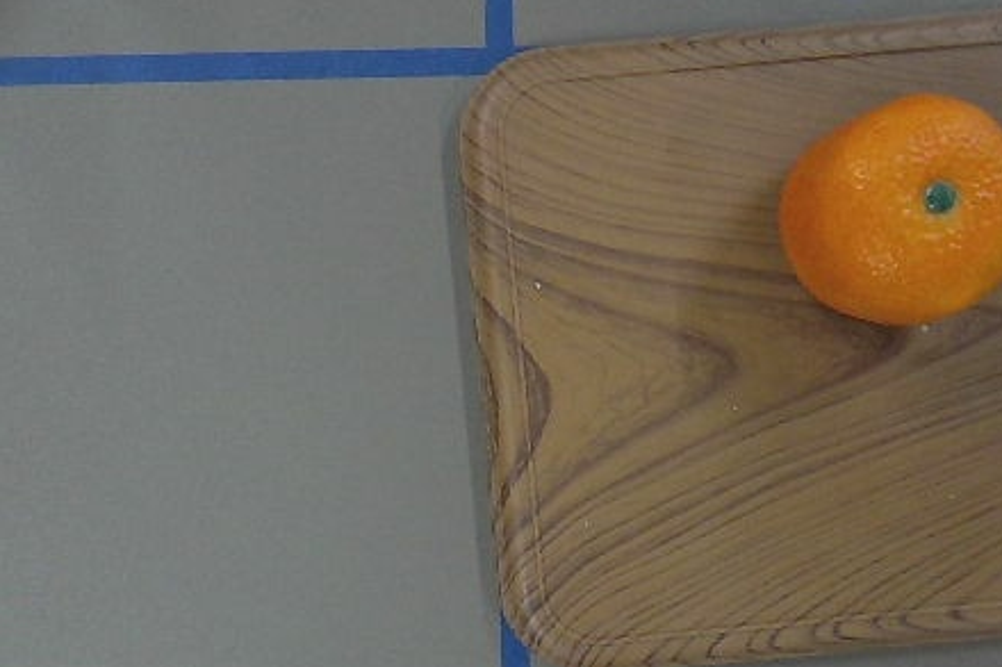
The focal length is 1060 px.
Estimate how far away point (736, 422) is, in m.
0.359
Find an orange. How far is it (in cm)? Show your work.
Location: (905, 212)
Endpoints: (852, 121), (964, 309)
Size in pixels = √((964 - 852)² + (309 - 121)²) = 219 px
Actual size ≈ 6.6 cm
Depth = focal length · actual size / size in pixels = 1060 · 6.6 / 219 = 31.9 cm
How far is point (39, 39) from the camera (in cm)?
37.2
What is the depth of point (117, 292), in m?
0.371
